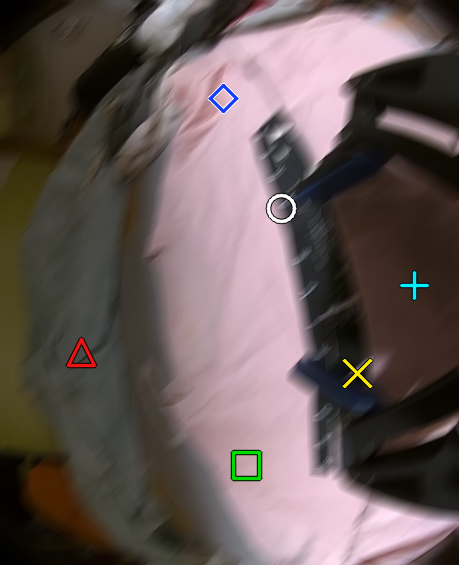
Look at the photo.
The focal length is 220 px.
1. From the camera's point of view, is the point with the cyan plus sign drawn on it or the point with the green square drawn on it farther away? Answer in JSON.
{"answer": "point with the green square drawn on it"}
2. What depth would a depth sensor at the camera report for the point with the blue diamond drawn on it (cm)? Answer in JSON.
{"answer_cm": 16.5}
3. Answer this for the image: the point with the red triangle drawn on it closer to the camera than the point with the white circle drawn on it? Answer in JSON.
{"answer": false}
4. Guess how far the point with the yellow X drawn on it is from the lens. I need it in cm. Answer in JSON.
{"answer_cm": 8.8}
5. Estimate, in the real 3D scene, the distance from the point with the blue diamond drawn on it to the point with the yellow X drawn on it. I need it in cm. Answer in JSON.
{"answer_cm": 25.8}
